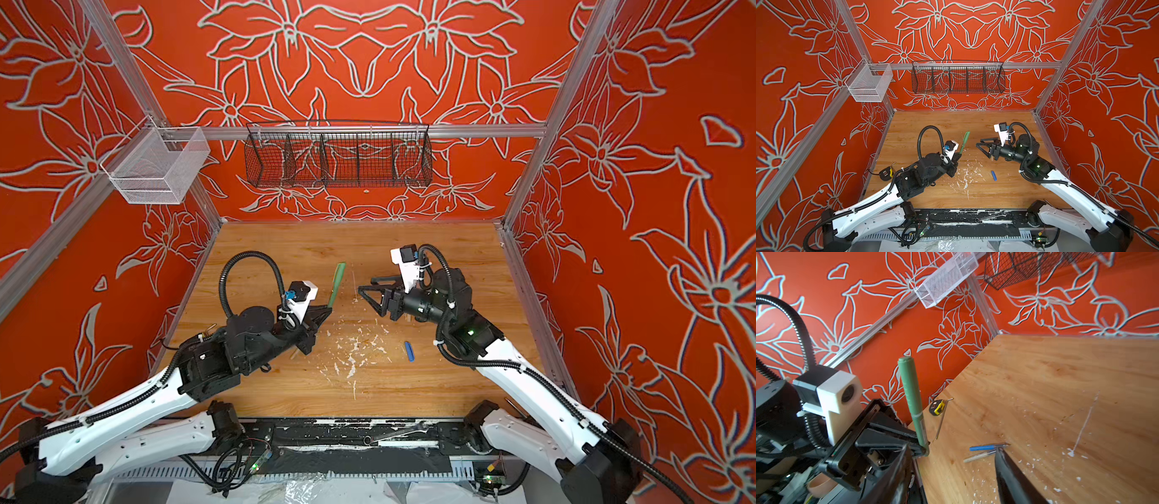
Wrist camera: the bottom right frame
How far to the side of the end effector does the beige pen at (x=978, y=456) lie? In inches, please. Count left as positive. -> -3.0
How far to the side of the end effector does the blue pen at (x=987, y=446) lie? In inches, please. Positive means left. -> -4.0
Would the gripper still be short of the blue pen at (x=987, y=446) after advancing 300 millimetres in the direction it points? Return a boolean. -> False
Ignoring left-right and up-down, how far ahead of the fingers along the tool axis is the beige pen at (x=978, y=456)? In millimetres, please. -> 200
